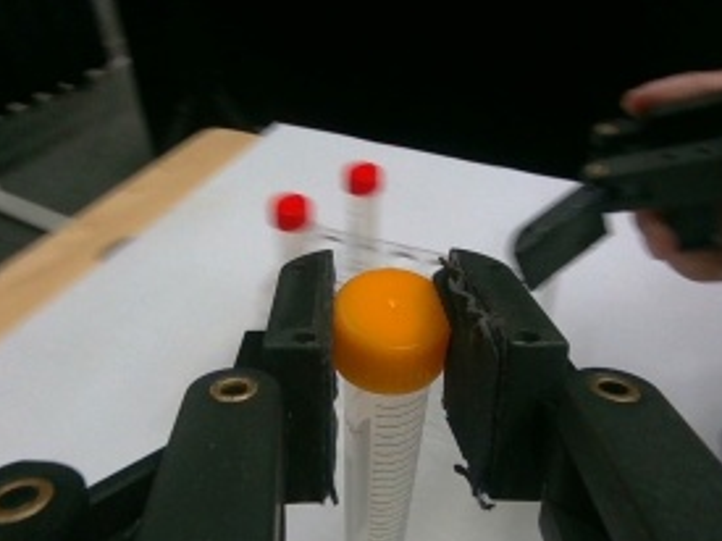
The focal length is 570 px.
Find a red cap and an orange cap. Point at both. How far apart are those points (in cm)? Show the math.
Red cap: at (366, 174), depth: about 31.3 cm
Orange cap: at (387, 313), depth: about 8.7 cm
Gap across the image: about 6.4 cm
Depth gap = 31.3 - 8.7 = 22.6 cm
Distance = sqrt(gap across the image^2 + depth gap^2) = sqrt(6.4^2 + 22.6^2) = 23.5 cm
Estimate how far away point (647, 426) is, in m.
0.06
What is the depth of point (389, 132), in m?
1.21
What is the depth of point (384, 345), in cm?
8.4
